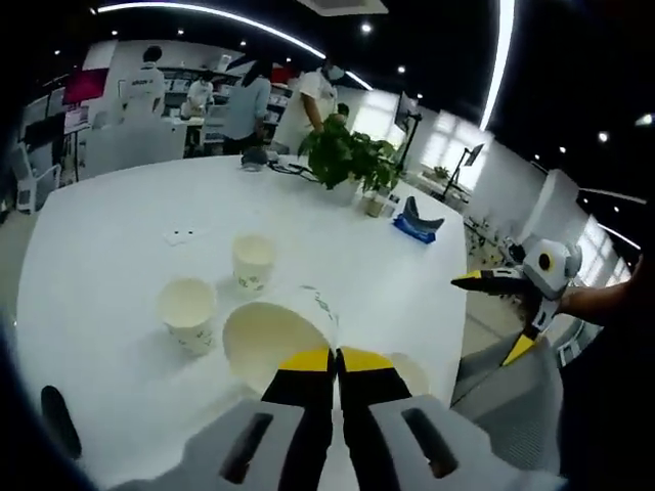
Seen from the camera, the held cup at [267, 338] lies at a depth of 10.9 cm.
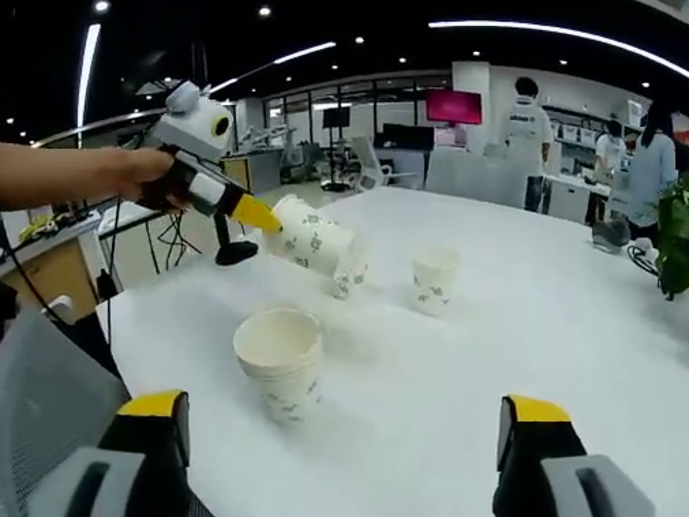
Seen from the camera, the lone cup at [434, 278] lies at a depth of 37.9 cm.
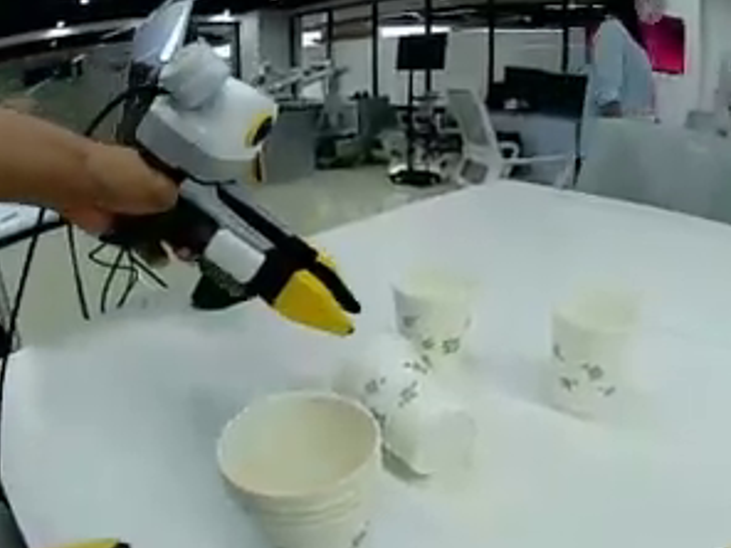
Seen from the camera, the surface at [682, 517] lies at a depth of 26.5 cm.
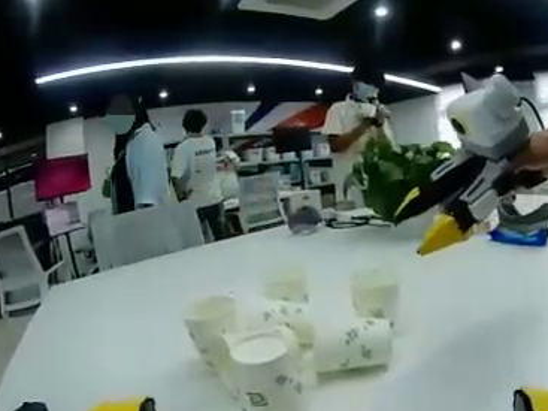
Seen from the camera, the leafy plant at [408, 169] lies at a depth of 81.0 cm.
